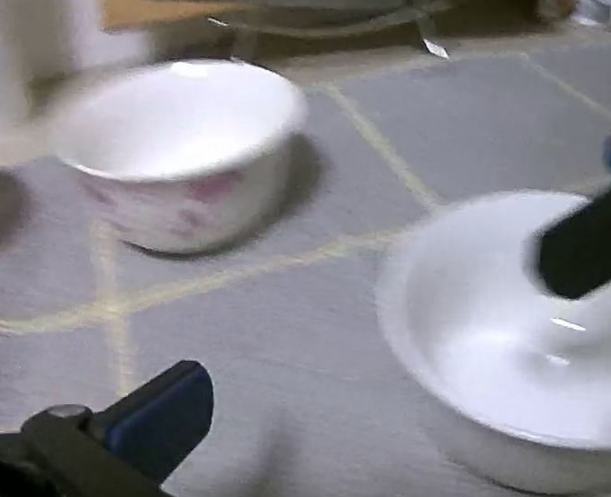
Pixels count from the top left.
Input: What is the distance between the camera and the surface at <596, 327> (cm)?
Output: 21.2 cm
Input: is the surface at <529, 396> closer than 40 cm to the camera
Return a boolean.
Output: true
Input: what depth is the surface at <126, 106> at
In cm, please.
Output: 32.3 cm
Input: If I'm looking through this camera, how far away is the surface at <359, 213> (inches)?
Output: 12.5 in
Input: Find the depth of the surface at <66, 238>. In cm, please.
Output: 31.2 cm
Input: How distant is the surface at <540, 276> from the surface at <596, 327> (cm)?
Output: 7.7 cm
